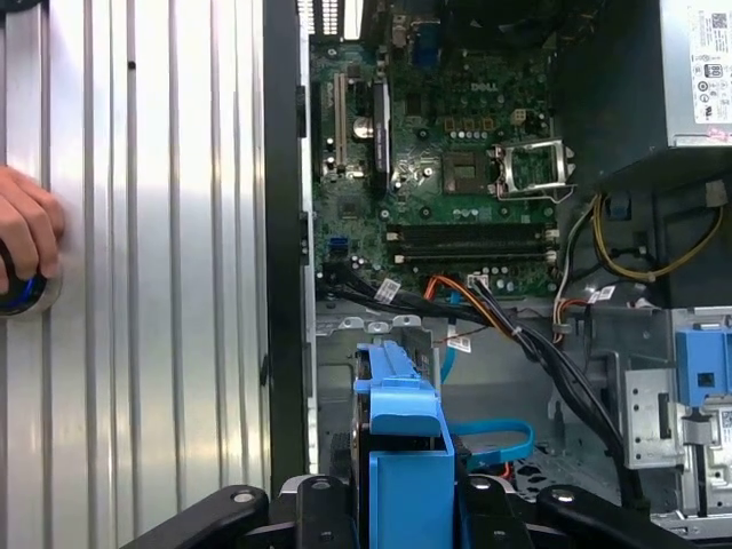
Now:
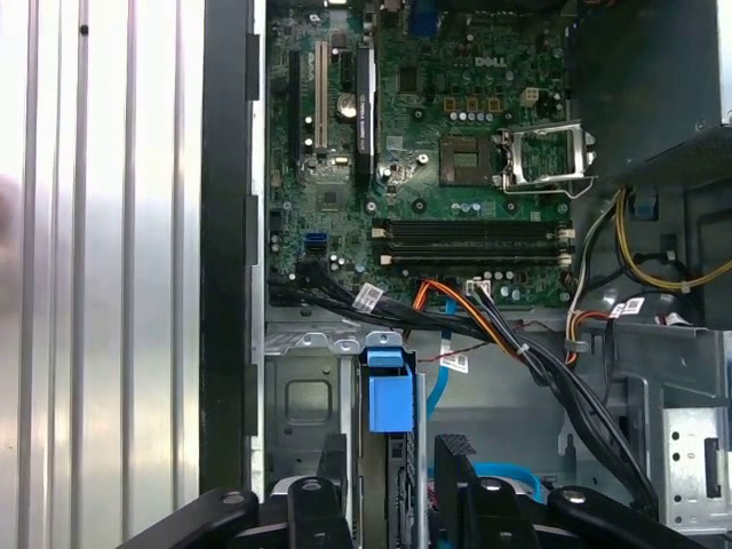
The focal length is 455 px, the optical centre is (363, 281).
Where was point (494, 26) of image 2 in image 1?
[487, 56]
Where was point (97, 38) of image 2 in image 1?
[143, 72]
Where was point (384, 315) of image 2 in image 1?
[401, 305]
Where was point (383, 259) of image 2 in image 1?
[397, 258]
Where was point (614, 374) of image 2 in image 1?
[593, 350]
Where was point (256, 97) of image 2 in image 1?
[304, 135]
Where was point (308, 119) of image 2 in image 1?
[329, 140]
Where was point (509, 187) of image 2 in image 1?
[502, 194]
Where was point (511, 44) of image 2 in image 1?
[502, 71]
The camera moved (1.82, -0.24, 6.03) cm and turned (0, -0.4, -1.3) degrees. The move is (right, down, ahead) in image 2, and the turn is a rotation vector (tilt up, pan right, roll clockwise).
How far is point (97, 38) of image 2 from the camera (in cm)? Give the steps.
Same point in image 1: (143, 72)
Lens distortion: small
Without the rotation = (143, 72) rotated by (0, 0.4, 1.3) degrees = (152, 68)
Shift in x = 152 - 97 = 55 px
Pixels from centre = 152 - 363 = -211 px
Depth = (focal length × move right - pixels from centre × move ahead) / shift = (455 × 1.82 - (-211) × 6.03) / 55 = (828.1 - (-1272.33)) / 55 = 2100.43 / 55 = 38.2 cm
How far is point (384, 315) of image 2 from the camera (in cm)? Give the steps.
Same point in image 1: (401, 305)
Lens distortion: small
Without the rotation = (401, 305) rotated by (0, 0.4, 1.3) degrees = (404, 306)
Shift in x = 404 - 384 = 20 px
Pixels from centre = 404 - 363 = 41 px
Depth = (focal length × move right - pixels from centre × move ahead) / shift = (455 × 1.82 - 41 × 6.03) / 20 = (828.1 - 247.23) / 20 = 580.87 / 20 = 29.0 cm
